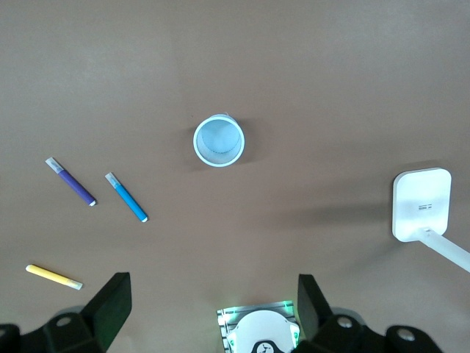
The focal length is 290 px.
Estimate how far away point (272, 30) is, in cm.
53.7
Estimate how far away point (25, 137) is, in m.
0.591
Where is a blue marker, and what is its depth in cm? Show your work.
Pixel: (120, 189)
Opposite edges: (107, 173), (146, 221)
Apparent size = √((146 - 107)² + (221 - 173)²) = 62 px
Actual size ≈ 13.3 cm
Depth = focal length · actual size / apparent size = 290 · 13.3 / 62 = 62.2 cm
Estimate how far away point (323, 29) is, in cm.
53.8
